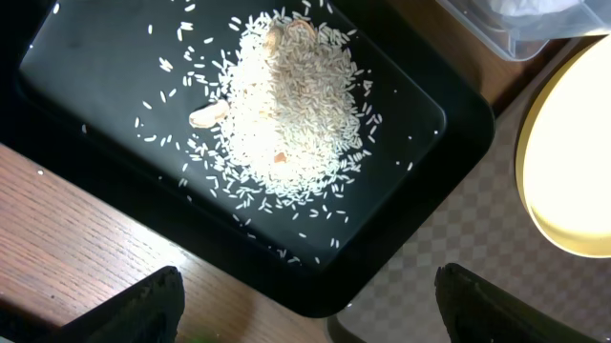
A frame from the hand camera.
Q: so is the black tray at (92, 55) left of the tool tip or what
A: yes
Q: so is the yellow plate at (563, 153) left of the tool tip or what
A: no
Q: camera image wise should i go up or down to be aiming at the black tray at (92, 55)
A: up
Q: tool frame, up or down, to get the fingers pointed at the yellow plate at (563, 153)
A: down
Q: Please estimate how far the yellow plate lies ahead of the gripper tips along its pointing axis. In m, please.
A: 0.156 meters
